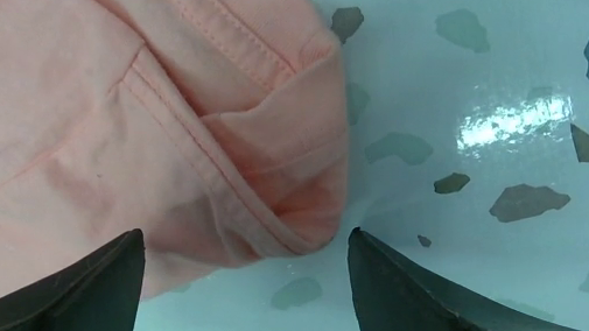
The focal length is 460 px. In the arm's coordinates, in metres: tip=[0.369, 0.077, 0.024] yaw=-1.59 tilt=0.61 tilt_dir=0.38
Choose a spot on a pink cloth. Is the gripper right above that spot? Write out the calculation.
Pink cloth: pixel (85, 81)
Spot straight below the gripper: (247, 239)
Gap right in the image ≈ -0.056 m
Gap up in the image ≈ 0.050 m
Image right, in the arm's axes = (cos(yaw), sin(yaw)) = (cos(-1.59), sin(-1.59)) = (-0.019, -1.000)
Image up, in the arm's axes = (-sin(yaw), cos(yaw)) = (1.000, -0.019)
Move = gap right × image right + gap up × image up = -0.056 × (-0.019, -1.000) + 0.050 × (1.000, -0.019) = (0.051, 0.055) m
Goal = tip + move = (0.369, 0.077) + (0.051, 0.055) = (0.420, 0.132) m
Distance to move = √(0.051² + 0.055²) = 0.075 m
Lined up (within 0.02 m)? 0.075 ≥ 0.02, so no
